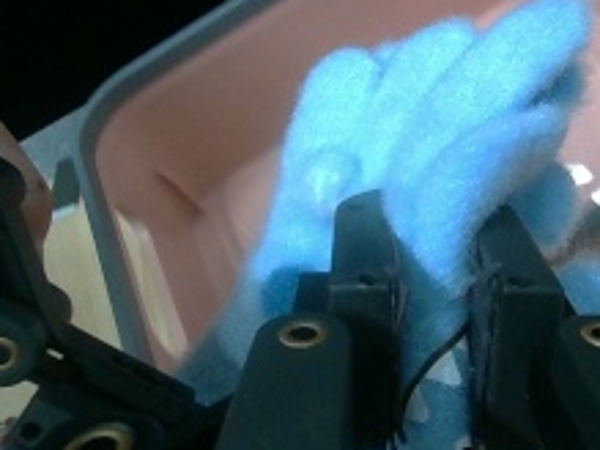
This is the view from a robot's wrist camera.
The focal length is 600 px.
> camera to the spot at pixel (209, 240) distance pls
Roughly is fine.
32 centimeters
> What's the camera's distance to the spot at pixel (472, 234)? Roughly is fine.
9 centimeters
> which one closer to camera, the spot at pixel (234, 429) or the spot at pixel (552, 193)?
the spot at pixel (234, 429)
